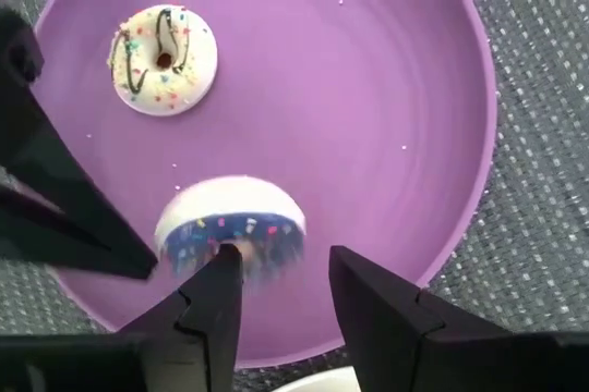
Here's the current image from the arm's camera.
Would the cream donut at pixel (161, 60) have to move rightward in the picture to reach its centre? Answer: yes
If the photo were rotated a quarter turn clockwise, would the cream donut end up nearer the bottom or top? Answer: top
